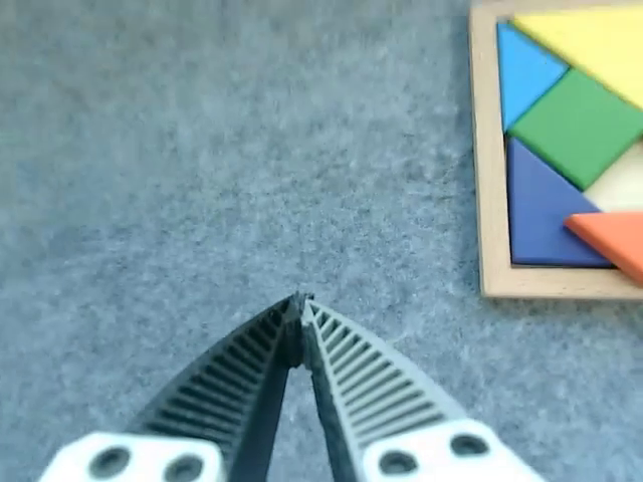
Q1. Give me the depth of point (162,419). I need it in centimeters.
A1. 8.3

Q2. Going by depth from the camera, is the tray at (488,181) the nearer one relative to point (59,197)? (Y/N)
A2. Y

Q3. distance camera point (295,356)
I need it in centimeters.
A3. 12.1

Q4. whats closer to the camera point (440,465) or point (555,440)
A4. point (440,465)

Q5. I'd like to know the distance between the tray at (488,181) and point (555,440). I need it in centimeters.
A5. 9.2

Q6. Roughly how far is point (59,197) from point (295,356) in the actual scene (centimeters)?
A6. 15.9

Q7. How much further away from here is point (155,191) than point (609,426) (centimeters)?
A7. 5.6

